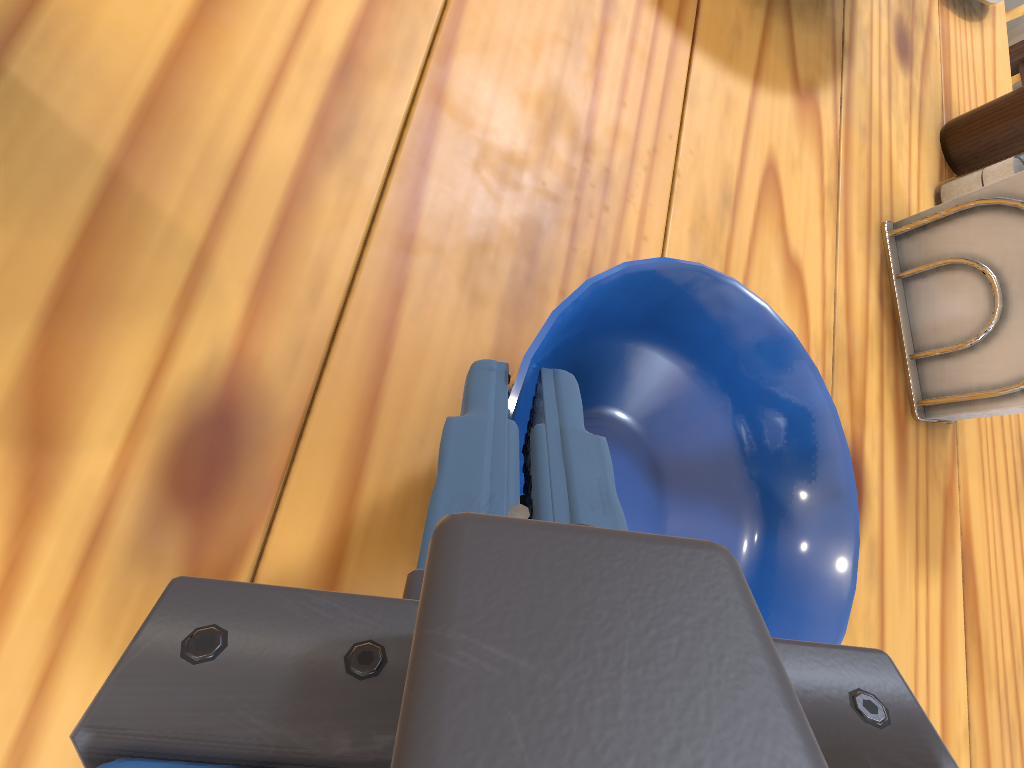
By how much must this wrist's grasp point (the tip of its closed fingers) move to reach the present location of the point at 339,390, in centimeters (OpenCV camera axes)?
(-6.5, -0.4, 4.6)

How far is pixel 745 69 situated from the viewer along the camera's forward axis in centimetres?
36.7

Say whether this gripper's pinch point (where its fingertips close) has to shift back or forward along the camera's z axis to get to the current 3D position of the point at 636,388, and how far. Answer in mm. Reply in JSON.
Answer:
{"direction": "forward", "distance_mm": 58}

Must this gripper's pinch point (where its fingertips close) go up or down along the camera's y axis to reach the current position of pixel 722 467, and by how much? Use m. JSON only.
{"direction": "down", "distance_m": 0.027}

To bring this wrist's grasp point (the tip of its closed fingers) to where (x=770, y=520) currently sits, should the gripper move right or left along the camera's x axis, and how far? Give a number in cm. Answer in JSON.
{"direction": "right", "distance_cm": 9.7}

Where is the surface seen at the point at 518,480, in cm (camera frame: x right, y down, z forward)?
(0.1, 1.9, 11.2)

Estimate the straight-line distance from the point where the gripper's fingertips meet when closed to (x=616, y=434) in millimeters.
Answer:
74

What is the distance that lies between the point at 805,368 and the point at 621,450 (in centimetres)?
7.2

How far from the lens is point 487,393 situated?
13.4 cm

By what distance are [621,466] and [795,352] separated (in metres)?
0.075

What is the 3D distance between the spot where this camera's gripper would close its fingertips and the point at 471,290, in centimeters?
9.4

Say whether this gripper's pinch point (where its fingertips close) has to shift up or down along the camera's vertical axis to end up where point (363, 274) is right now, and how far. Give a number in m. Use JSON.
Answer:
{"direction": "up", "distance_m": 0.049}

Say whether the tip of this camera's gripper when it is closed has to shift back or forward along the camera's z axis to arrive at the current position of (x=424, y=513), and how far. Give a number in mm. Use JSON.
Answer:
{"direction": "forward", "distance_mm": 53}

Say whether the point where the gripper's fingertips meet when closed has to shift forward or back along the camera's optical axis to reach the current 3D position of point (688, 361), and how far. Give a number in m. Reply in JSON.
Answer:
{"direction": "forward", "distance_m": 0.056}

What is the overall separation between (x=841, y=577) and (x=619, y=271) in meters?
0.130

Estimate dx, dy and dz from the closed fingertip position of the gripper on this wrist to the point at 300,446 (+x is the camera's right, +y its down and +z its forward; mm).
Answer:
(-75, 16, 36)

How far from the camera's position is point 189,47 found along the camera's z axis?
0.201 metres

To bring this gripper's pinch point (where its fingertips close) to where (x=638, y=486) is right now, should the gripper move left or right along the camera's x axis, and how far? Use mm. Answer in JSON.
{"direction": "right", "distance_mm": 49}

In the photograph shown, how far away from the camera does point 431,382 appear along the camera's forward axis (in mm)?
222

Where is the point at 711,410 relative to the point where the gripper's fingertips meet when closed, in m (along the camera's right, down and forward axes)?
(0.078, 0.004, 0.062)
